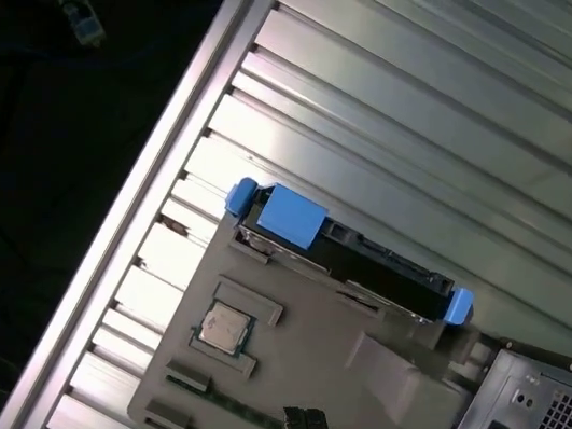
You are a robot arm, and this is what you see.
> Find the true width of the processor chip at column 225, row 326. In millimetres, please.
34
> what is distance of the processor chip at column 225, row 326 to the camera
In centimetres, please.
33.2
